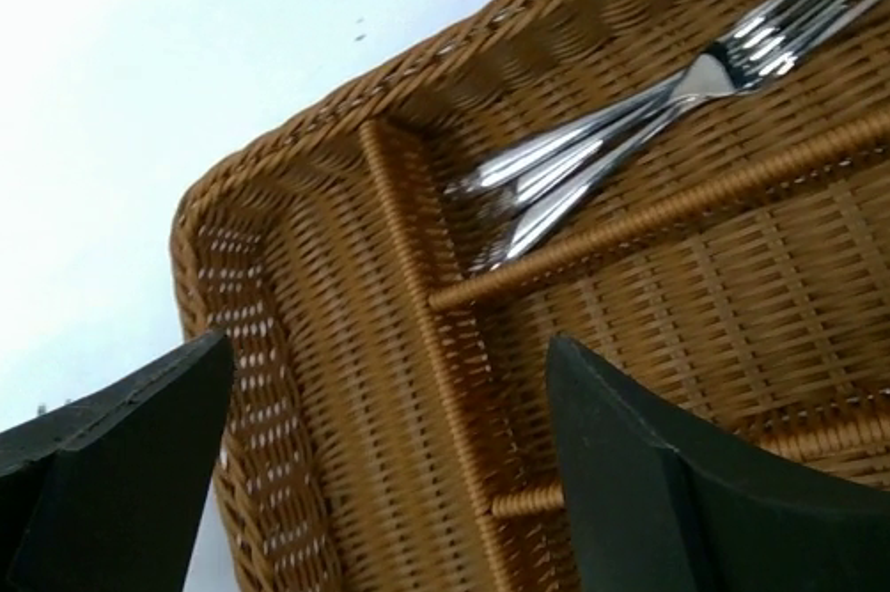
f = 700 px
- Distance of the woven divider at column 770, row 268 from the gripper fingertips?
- 7.5 inches
